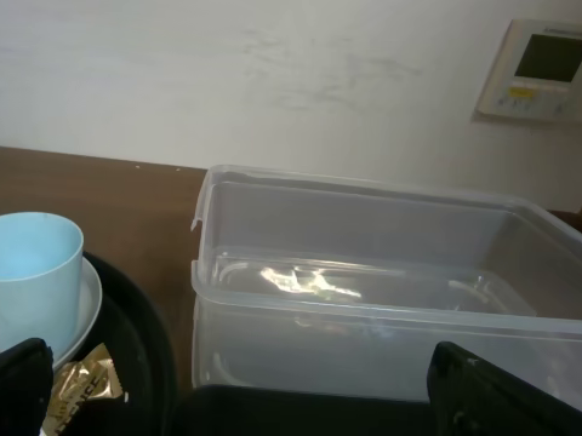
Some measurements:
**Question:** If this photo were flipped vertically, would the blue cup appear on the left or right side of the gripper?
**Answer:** left

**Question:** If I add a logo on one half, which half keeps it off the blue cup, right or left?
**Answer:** right

